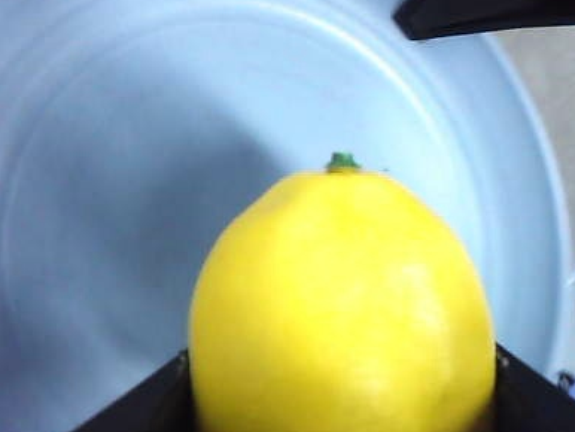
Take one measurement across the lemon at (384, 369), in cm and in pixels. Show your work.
Physical size ≈ 5.0 cm
Edges: (191, 369), (495, 369)
Apparent size = 495 − 191 = 304 px
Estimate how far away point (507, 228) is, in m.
0.26
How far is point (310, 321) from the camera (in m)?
0.10
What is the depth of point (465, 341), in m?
0.11
